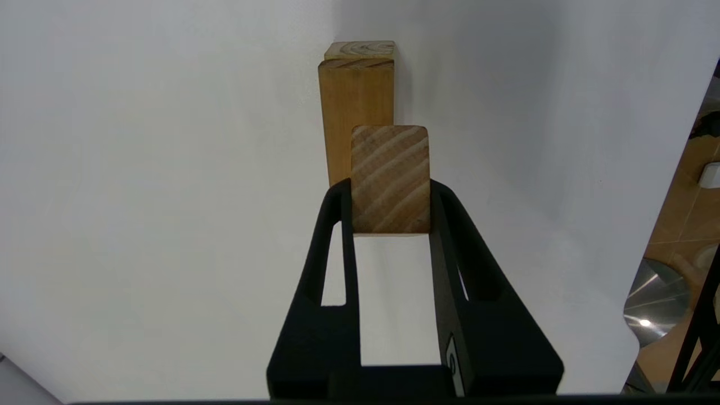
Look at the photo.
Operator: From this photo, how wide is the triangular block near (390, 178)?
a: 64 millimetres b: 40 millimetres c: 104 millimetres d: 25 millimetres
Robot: d
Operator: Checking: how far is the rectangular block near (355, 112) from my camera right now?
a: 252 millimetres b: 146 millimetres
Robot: b
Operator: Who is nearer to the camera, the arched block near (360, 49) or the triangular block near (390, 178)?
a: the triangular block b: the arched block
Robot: a
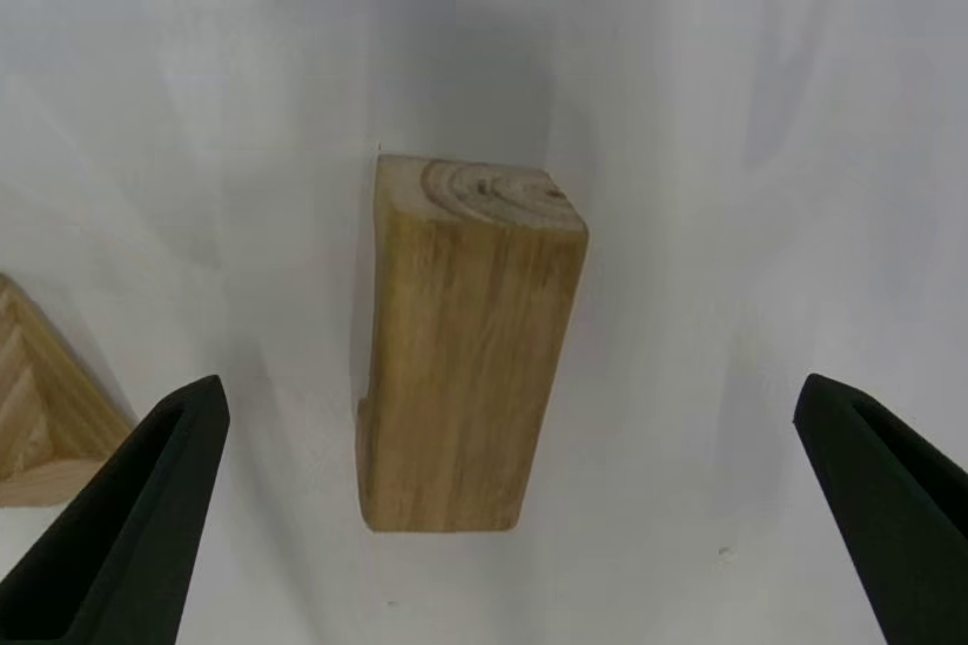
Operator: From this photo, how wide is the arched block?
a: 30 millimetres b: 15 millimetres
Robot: a
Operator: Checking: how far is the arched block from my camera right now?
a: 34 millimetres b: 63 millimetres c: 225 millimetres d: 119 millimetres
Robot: d
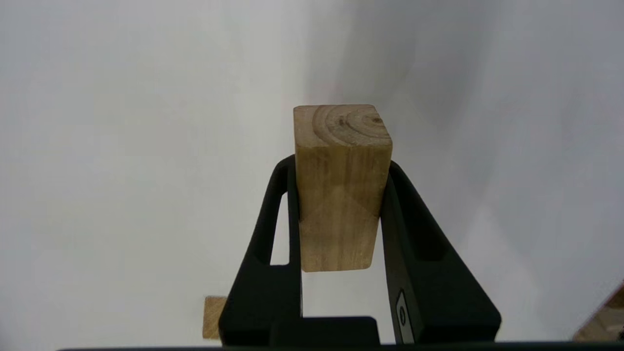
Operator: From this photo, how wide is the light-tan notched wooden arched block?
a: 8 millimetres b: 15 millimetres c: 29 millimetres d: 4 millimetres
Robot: c
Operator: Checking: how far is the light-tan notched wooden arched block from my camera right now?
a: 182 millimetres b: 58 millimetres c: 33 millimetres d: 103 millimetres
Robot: d
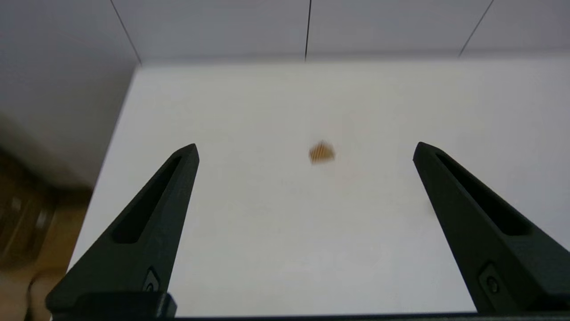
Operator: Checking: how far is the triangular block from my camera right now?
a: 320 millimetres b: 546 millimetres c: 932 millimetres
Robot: b
